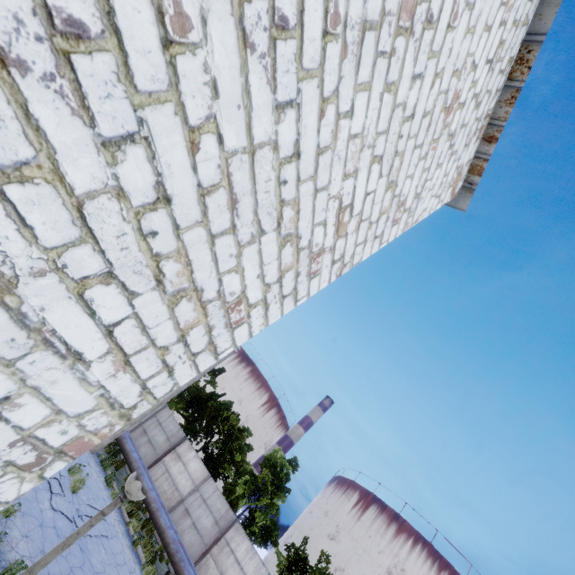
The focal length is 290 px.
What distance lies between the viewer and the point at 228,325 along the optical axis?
10.6 feet

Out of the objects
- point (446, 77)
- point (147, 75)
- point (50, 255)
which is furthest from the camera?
point (446, 77)

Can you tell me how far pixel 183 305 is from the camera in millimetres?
2627

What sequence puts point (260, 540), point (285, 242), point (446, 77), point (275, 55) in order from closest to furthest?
1. point (275, 55)
2. point (285, 242)
3. point (446, 77)
4. point (260, 540)

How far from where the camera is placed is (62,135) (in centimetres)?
148

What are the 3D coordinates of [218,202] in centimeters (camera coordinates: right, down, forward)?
(-55, -68, 232)

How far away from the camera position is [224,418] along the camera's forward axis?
23.0m

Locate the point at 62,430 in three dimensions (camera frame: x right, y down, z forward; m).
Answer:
(-1.89, 1.21, 2.42)

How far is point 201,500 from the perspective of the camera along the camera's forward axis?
16.6 meters

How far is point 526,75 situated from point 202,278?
6286 mm

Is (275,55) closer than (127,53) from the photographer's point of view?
No

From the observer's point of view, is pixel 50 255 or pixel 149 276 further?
pixel 149 276

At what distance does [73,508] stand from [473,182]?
15.1 meters

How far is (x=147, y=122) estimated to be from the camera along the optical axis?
5.59 feet

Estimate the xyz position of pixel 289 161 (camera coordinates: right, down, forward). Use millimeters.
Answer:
(20, -1144, 2605)

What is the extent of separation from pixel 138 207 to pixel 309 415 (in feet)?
280

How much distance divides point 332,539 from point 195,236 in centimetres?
8777

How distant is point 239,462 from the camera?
75.0 ft

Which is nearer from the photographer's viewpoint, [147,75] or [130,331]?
[147,75]

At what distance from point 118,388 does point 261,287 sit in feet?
5.52

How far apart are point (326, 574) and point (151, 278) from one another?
21.9 m

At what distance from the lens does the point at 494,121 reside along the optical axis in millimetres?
5391

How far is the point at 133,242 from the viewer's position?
79.1 inches
